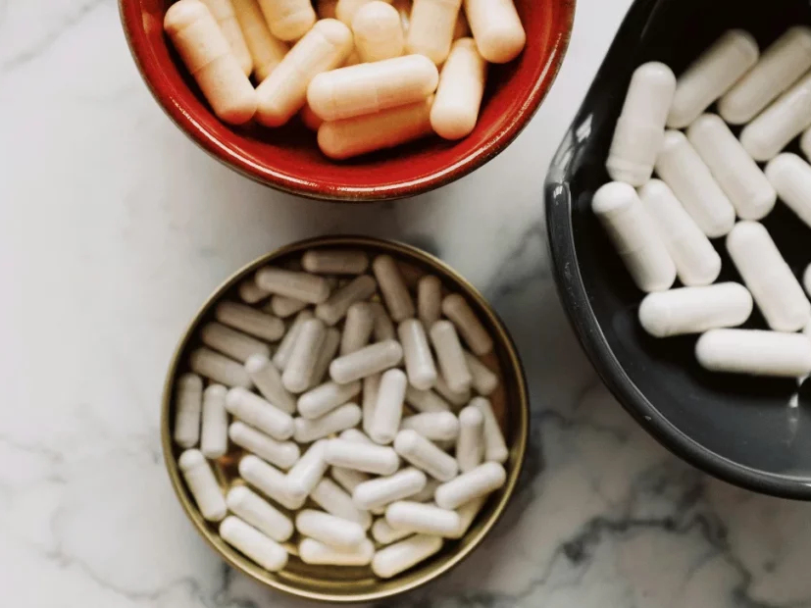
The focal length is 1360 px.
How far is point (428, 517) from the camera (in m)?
0.254
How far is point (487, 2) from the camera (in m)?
0.229
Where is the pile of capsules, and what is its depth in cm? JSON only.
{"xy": [332, 423], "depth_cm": 26.1}
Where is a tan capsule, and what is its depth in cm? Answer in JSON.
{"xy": [372, 86], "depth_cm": 22.4}
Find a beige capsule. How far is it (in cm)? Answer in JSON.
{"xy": [302, 72], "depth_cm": 22.9}
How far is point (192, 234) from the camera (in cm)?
26.5
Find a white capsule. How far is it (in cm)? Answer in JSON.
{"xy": [640, 125], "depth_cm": 23.3}
